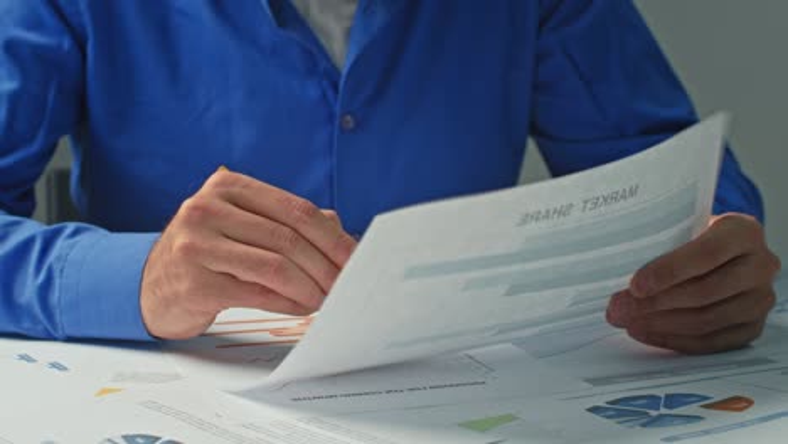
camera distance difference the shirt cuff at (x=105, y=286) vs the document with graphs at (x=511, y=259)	0.13 metres
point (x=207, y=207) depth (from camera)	0.95 metres
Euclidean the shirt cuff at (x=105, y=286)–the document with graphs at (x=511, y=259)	0.26 metres
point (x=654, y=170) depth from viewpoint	0.93 metres
